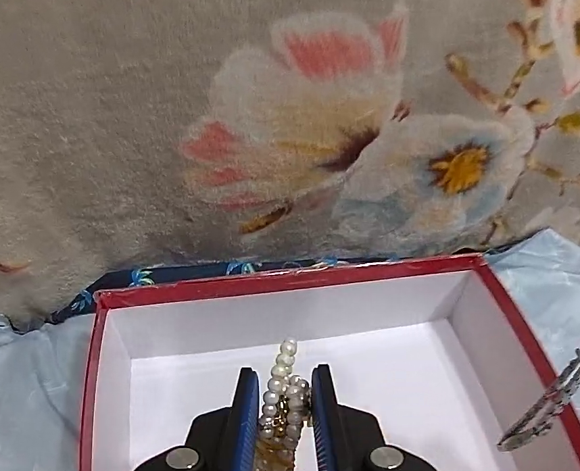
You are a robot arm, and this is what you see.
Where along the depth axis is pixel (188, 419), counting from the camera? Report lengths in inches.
12.0
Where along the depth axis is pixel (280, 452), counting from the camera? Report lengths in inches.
4.6
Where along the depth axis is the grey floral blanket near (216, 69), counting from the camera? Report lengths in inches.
10.6
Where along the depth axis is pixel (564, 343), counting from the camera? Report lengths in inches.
15.2
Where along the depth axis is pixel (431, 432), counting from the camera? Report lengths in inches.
12.0
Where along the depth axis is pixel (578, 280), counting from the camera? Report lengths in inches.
17.4
